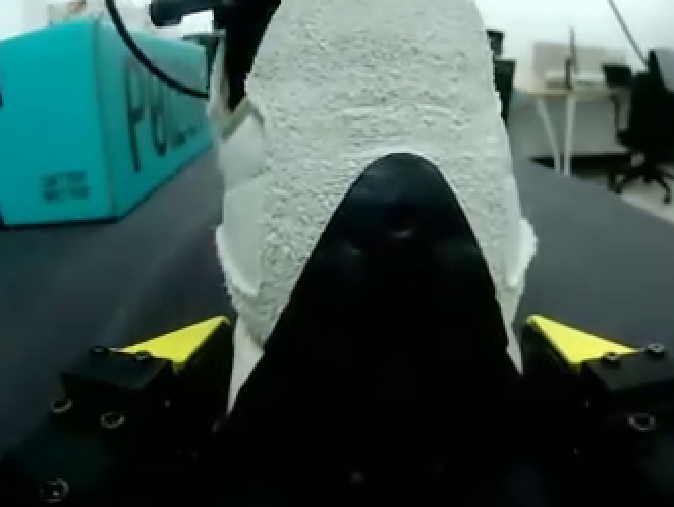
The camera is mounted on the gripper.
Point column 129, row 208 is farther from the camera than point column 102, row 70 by 0.059m.
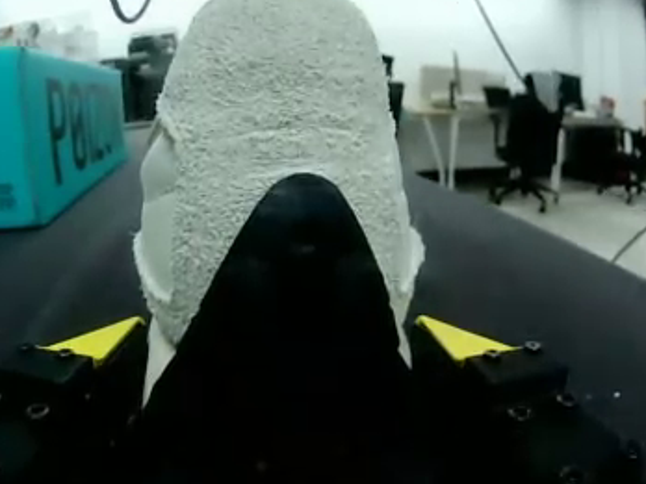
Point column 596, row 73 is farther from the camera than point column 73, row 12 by 1.375m.
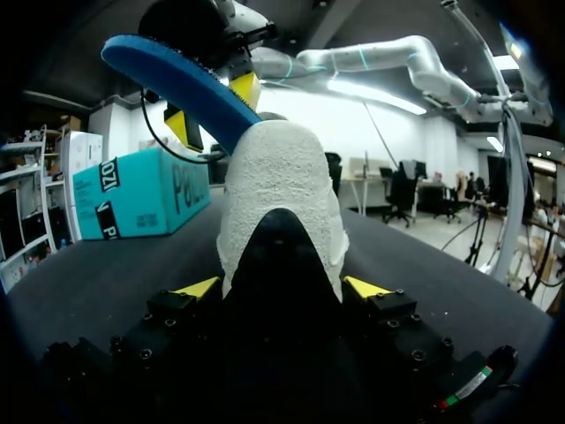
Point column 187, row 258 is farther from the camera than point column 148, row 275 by 0.047m.
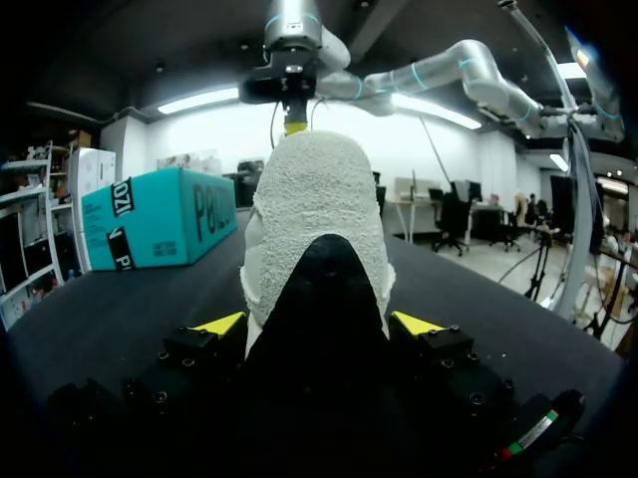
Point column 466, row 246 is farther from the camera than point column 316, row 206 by 2.649m.
